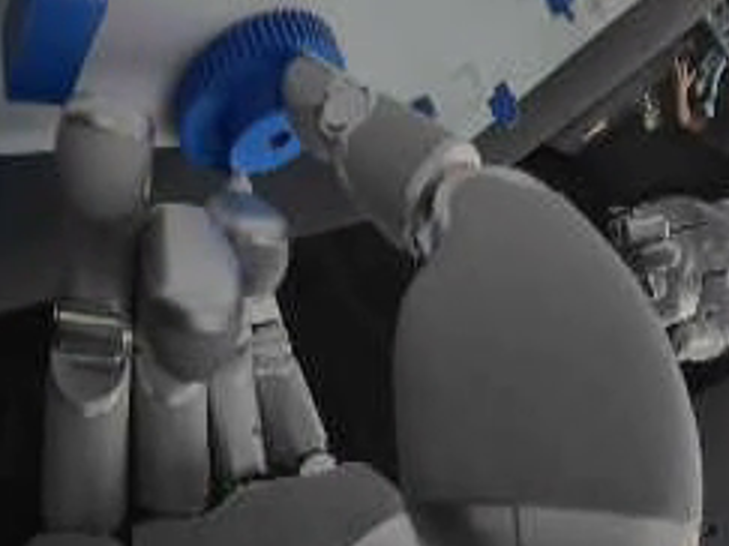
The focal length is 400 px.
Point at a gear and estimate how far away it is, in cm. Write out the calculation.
Pixel: (244, 91)
Endpoints: (212, 169), (293, 8)
Size in pixels = sqrt((293 - 212)^2 + (169 - 8)^2) = 180 px
Actual size: about 5.1 cm
Distance = focal length * actual size / size in pixels = 400 * 5.1 / 180 = 11.3 cm
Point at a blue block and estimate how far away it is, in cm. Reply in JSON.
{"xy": [58, 1], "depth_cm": 4.7}
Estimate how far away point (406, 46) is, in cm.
16.7
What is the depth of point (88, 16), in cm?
5.2
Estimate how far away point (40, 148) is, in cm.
10.4
